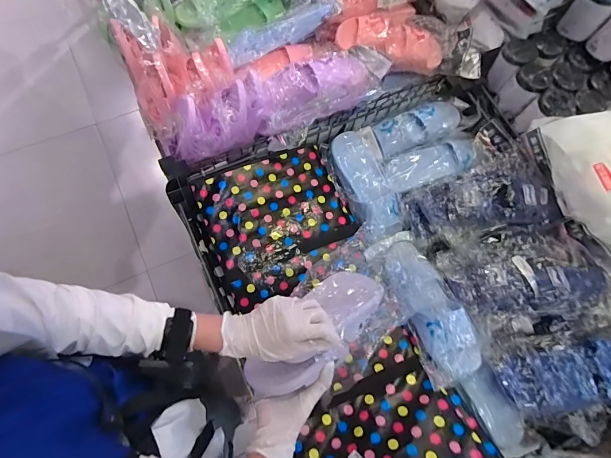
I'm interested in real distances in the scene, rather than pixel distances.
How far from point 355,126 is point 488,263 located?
450 mm

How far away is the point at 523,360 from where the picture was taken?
73.4 cm

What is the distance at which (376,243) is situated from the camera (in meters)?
0.853

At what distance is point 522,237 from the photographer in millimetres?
846

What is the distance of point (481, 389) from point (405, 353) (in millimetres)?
169

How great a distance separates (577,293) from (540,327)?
9.6 centimetres

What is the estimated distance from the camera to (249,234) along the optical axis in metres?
0.808

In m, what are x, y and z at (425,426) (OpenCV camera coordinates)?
(0.214, 0.357, 0.679)

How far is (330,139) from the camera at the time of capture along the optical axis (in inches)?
36.37

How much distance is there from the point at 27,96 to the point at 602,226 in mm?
2479

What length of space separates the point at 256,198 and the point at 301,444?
516 millimetres

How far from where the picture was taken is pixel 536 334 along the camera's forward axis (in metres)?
0.776

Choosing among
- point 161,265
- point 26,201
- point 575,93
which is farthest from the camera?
point 26,201

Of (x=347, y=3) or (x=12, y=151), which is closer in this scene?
(x=347, y=3)

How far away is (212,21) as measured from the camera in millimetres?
837

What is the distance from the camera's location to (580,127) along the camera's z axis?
0.825 meters

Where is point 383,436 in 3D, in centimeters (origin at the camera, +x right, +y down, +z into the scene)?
(14.0, 37.8, 67.8)

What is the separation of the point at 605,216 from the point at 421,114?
440 millimetres

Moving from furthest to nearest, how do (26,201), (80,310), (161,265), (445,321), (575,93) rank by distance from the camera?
(26,201), (161,265), (575,93), (445,321), (80,310)

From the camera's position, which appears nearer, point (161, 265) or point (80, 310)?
point (80, 310)

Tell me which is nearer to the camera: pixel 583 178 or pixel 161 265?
pixel 583 178

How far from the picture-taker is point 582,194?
79.2 centimetres

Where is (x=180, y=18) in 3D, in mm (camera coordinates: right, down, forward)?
(-304, -510, 838)
